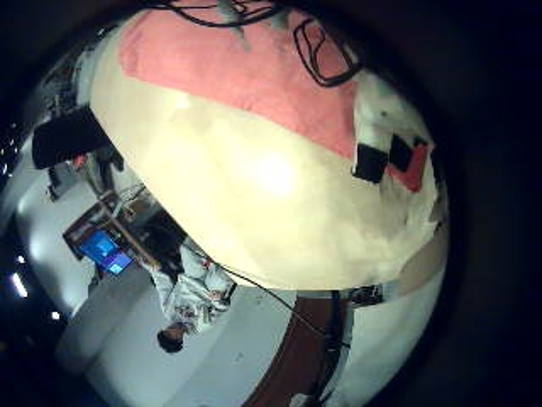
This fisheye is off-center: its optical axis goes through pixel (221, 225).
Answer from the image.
- depth reading for point x=219, y=139: 0.12 meters
- camera-to-point x=154, y=234 distance: 1.82 meters
- distance between point x=248, y=204 and point x=254, y=301: 1.84 meters
- point x=170, y=268 observed depth: 1.30 meters
